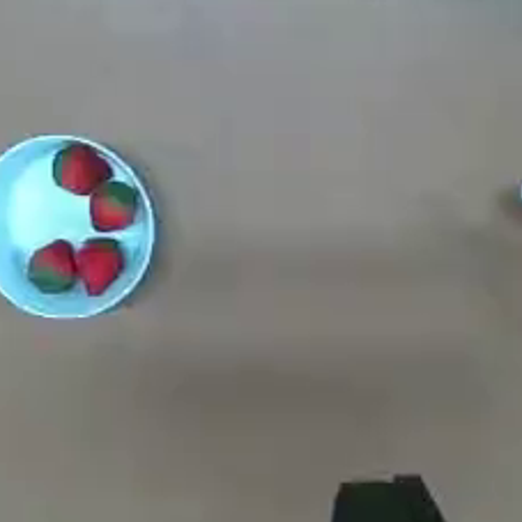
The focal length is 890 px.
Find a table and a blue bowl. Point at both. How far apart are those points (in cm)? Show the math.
Table: at (247, 70), depth ≈ 59.4 cm
Blue bowl: at (3, 228), depth ≈ 59.8 cm
Offset across the image ≈ 19.5 cm
Depth offset = 59.8 − 59.4 = 0.4 cm
Total distance = √(offset across the image² + depth offset²) = √(19.5² + 0.4²) = 19.5 cm
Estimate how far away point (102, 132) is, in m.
0.606
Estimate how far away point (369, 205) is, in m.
0.604
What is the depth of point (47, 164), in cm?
59.7
